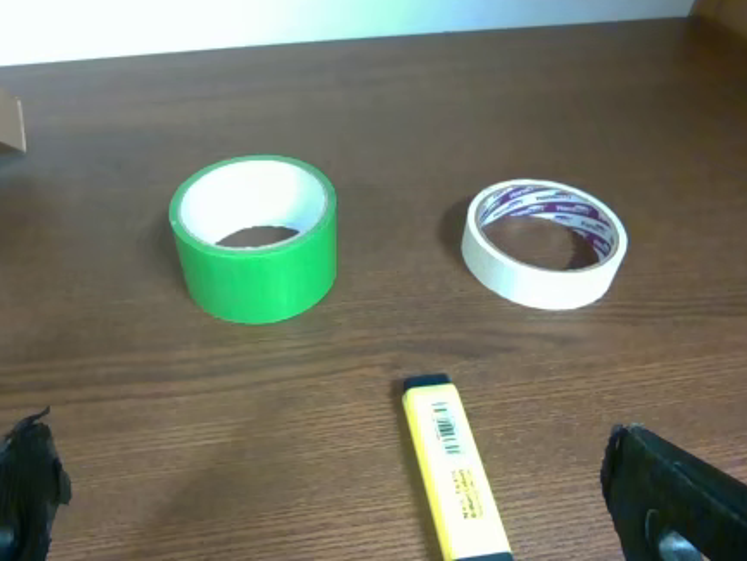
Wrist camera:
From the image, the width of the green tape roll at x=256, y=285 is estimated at 82 mm.
